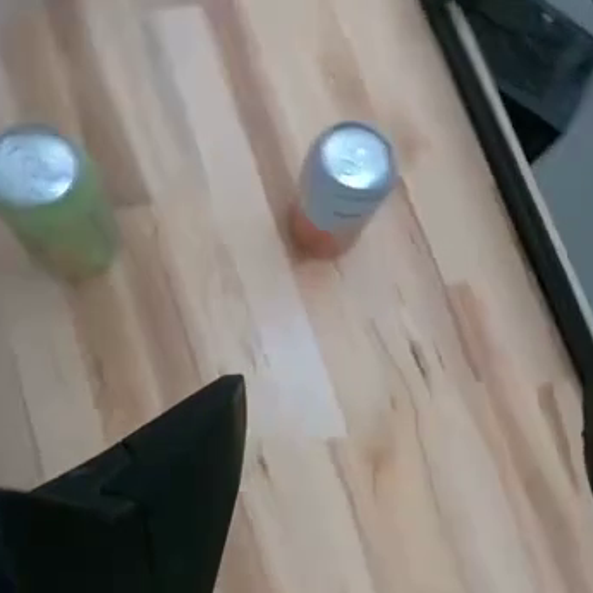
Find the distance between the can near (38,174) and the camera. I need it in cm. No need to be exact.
32 cm
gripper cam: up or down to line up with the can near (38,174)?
up
